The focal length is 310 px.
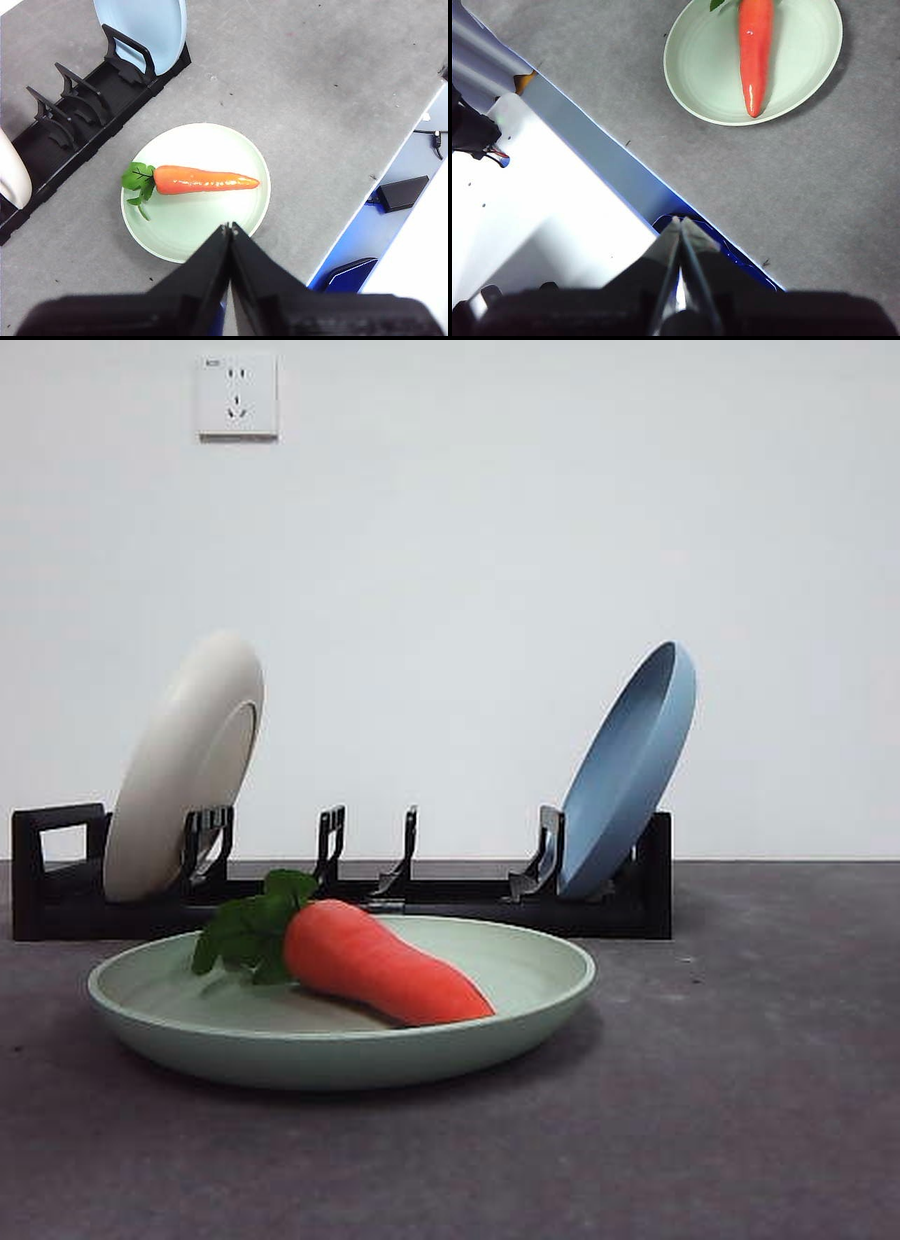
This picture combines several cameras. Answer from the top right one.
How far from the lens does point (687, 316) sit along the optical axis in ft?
0.259

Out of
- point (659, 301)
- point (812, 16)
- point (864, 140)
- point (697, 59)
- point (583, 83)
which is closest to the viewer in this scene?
point (659, 301)

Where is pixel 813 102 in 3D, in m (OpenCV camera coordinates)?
(0.141, -0.069, 0.340)

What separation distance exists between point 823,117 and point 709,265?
0.950ft

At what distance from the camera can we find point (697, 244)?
106mm

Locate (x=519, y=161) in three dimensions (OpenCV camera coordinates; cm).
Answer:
(-23.8, -0.8, 46.6)

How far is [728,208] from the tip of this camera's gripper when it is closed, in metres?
0.215

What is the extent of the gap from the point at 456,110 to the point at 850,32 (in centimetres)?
49.2

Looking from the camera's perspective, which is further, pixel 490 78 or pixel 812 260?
pixel 490 78

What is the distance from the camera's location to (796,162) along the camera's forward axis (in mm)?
330

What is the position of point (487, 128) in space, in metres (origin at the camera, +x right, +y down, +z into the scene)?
(-0.293, -0.058, 0.479)

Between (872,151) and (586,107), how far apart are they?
35.5 centimetres

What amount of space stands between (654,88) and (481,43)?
4.685 ft

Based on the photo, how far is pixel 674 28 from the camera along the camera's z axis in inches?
15.73

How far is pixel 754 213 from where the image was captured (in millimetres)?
330

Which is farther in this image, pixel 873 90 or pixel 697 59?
pixel 697 59

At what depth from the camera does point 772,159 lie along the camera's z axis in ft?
1.112

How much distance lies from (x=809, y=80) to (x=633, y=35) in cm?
25.5

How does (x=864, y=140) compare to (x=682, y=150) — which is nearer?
(x=864, y=140)

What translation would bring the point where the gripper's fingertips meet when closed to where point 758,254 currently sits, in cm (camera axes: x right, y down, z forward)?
(7.7, 6.2, 18.5)

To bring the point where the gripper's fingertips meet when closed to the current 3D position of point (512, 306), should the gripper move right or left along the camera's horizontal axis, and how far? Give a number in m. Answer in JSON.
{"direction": "left", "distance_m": 0.028}

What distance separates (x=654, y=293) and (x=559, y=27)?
538 millimetres

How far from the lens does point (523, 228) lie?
17.00 inches

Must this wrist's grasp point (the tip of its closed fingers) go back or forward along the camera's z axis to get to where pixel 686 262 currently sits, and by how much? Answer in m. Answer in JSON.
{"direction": "back", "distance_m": 0.026}

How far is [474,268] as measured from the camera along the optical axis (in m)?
0.442

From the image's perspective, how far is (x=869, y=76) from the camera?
12.87 inches

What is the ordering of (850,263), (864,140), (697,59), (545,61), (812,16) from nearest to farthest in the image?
(850,263) < (864,140) < (812,16) < (697,59) < (545,61)
